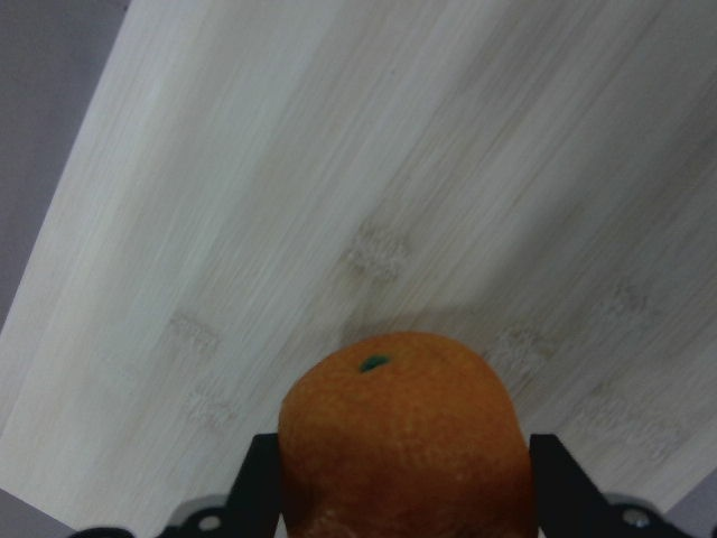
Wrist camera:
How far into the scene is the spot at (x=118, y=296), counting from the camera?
18 centimeters, roughly.
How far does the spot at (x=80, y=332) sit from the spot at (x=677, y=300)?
Looks like 20 centimeters.
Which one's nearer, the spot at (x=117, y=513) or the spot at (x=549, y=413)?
The closer one is the spot at (x=549, y=413).
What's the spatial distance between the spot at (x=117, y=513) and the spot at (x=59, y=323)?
9 centimeters or so.
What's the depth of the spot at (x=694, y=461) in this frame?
Its depth is about 18 centimeters.
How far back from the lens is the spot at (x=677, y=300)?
Depth: 16 centimeters.
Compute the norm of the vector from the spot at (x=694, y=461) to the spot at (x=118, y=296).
~20 centimeters
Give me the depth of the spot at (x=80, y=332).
18 centimeters or so.
